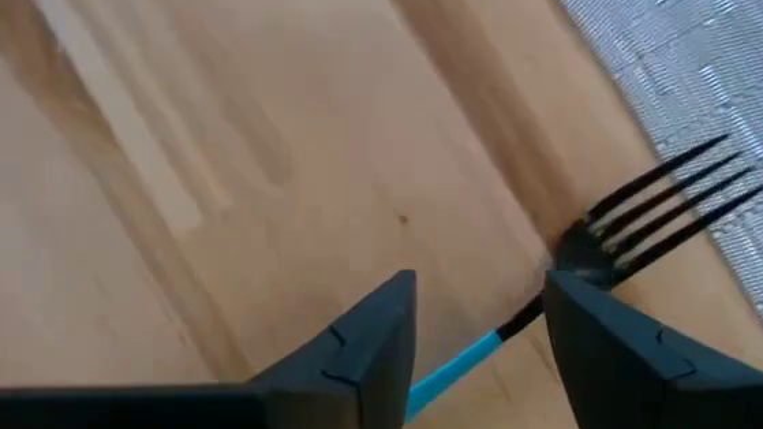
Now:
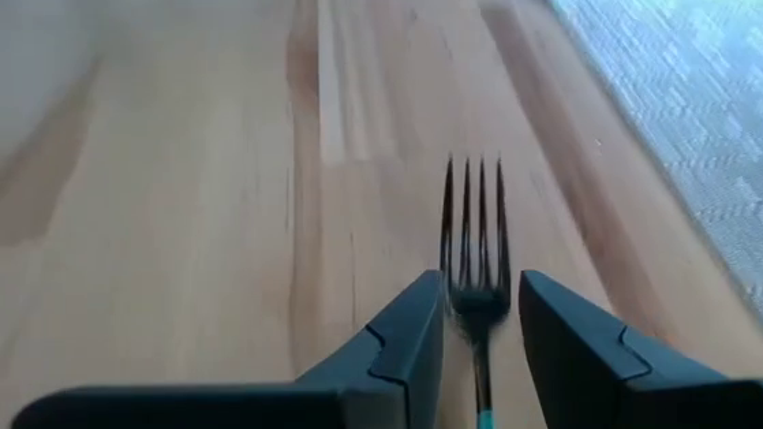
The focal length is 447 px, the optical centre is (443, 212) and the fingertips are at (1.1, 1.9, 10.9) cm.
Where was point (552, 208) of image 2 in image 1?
[488, 190]
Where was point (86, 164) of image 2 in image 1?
out of view
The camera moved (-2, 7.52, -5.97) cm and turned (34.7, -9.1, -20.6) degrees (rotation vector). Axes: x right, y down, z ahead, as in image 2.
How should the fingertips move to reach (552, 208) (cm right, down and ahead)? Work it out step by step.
In image 1: (488, 190)
Lens distortion: small
With the camera's turn undone = (488, 190) rotated by (-34.7, 9.1, 20.6) degrees = (527, 527)
Shift in y = 527 - 208 = 319 px
Pixels from centre = 527 - 212 = 315 px
Depth = (focal length × move down - pixels from centre × move ahead) / shift = (447 × 7.52 - 315 × (-5.97)) / 319 = (3361.44 - (-1880.55)) / 319 = 5241.99 / 319 = 16.4 cm
Right of the camera = (x - centre x) × depth / focal length = (552 - 443) × 16.4 / 447 = 4.0 cm
Down from the camera = (y - centre y) × depth / focal length = (208 - 212) × 16.4 / 447 = -0.1 cm
From the fingertips = (right, down, depth) - fingertips = (4.0, -0.1, 16.4) - (1.1, 1.9, 10.9) = (2.9, -2.0, 5.5) cm
Is that point where the fingertips would close? no
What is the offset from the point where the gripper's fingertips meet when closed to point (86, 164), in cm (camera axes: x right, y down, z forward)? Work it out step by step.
In image 1: out of view, so can't triangulate
Depth ≈ 17.9 cm
Right of the camera ≈ -14.5 cm
Down from the camera ≈ -1.9 cm
From the fingertips = (right, down, depth) - fingertips = (-14.5, -1.9, 17.9) - (1.1, 1.9, 10.9) = (-15.6, -3.8, 7.0) cm
Is that point where the fingertips would close? no
